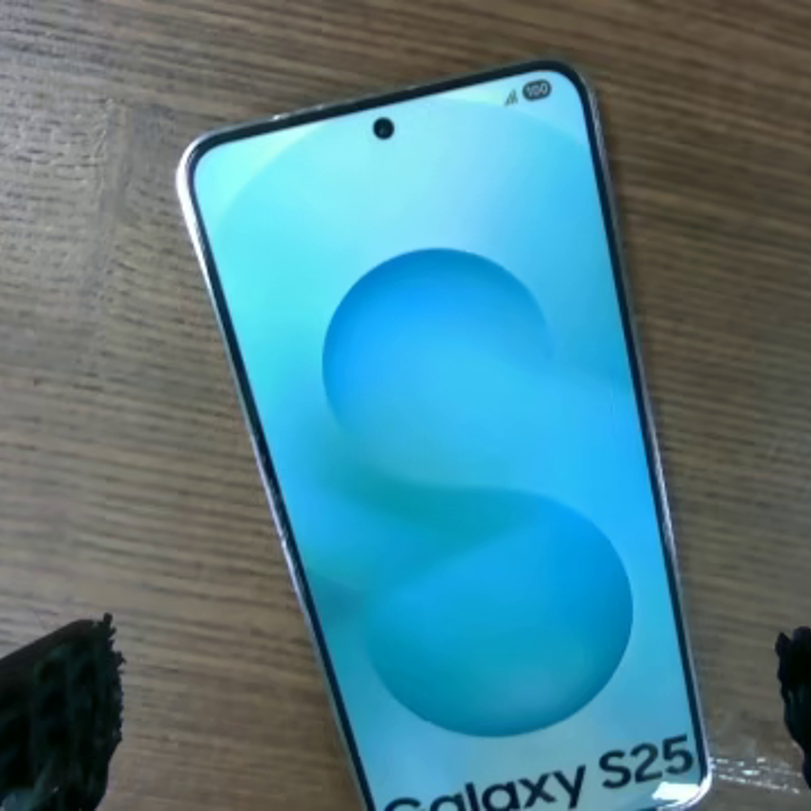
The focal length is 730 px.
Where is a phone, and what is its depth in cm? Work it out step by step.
Position in the image: (404, 226)
Edges: (270, 502), (650, 426)
Apparent span = √((650 − 270)² + (502 − 426)²) = 388 px
Actual span ≈ 7.2 cm
Distance = focal length × actual span ÷ apparent span = 730 × 7.2 ÷ 388 = 13.5 cm
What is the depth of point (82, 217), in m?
0.13
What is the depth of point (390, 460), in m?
0.13
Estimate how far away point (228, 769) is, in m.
0.15
